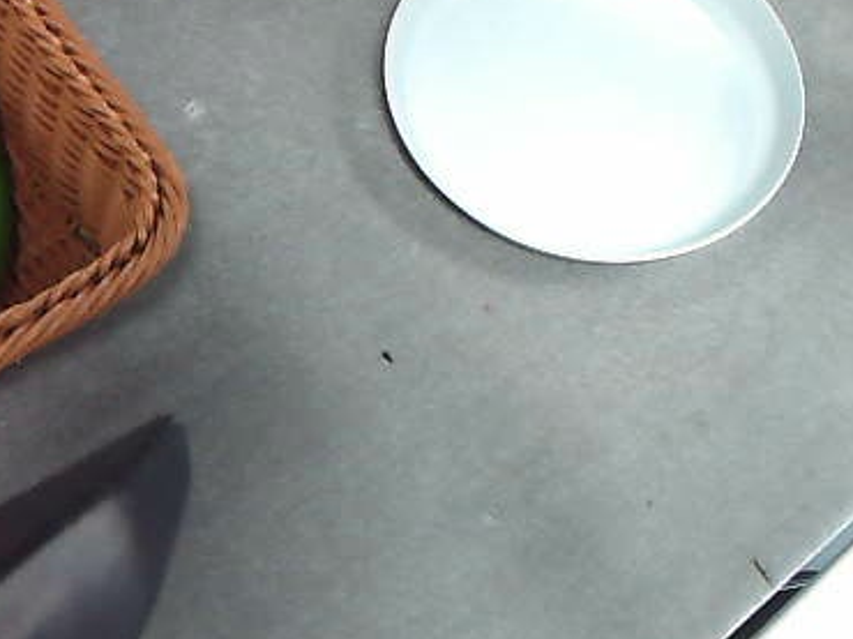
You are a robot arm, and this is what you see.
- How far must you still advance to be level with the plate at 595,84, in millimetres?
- 354 millimetres
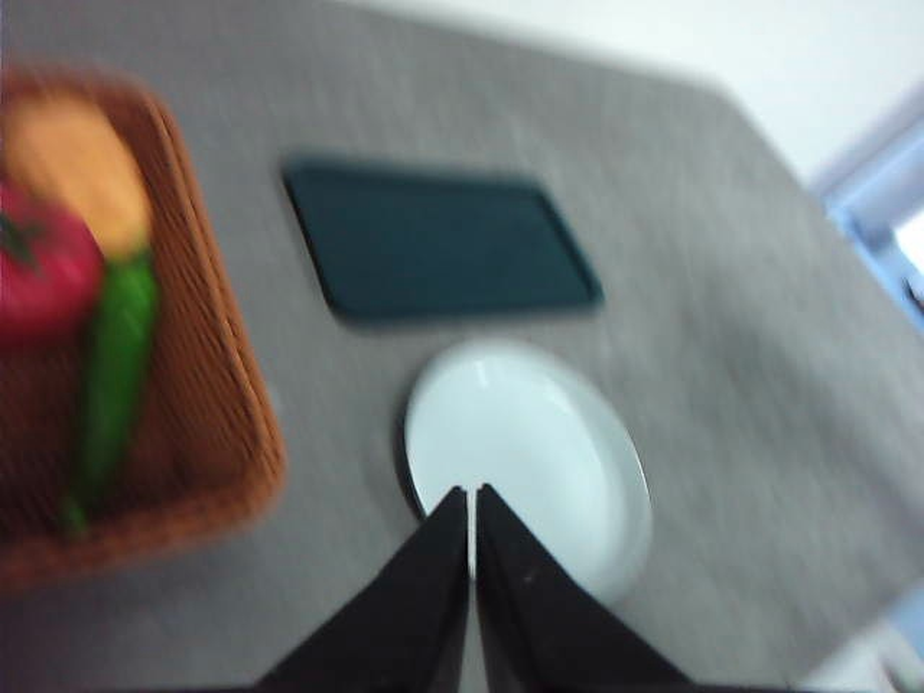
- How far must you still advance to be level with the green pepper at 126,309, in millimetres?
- 214 millimetres
